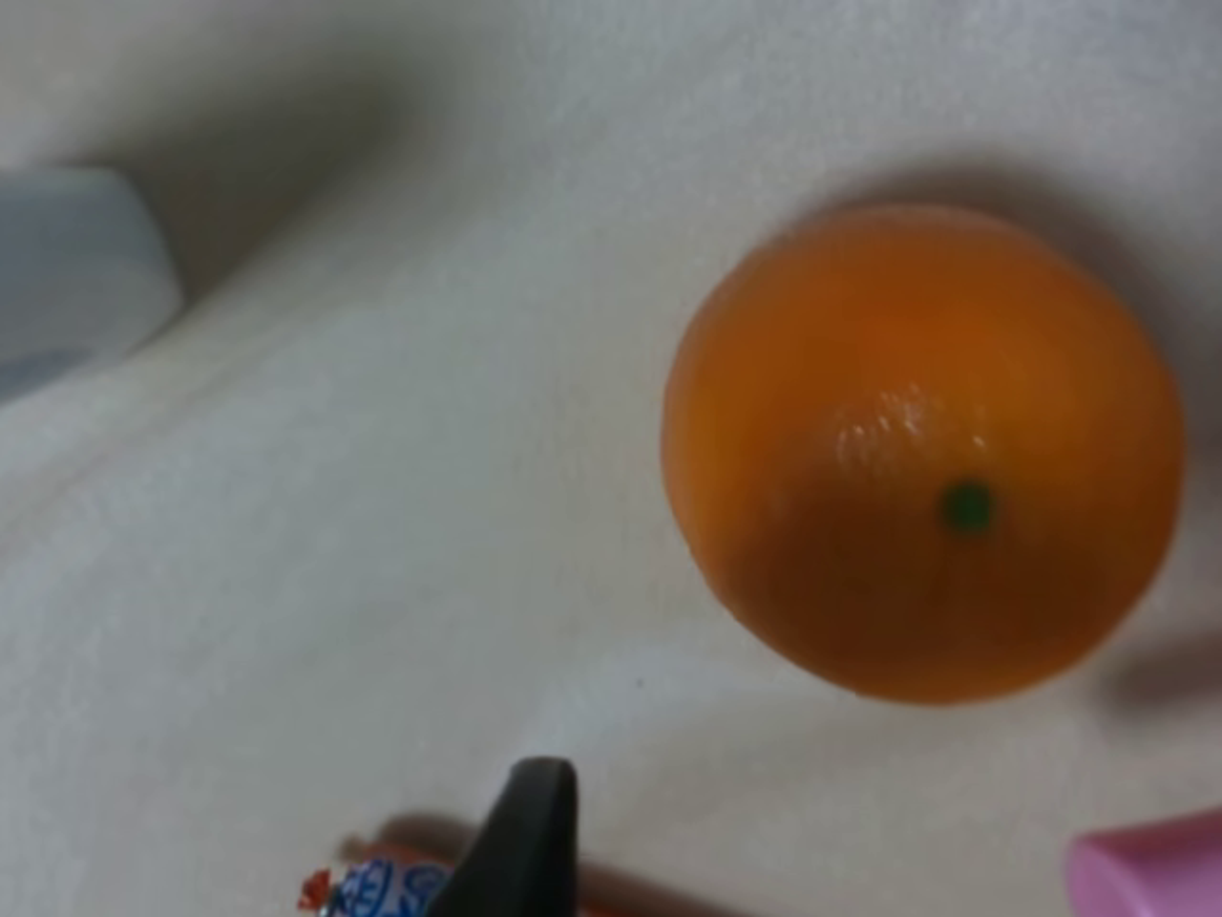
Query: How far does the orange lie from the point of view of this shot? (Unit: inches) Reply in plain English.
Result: The depth is 6.9 in.
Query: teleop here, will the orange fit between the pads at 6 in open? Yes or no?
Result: yes
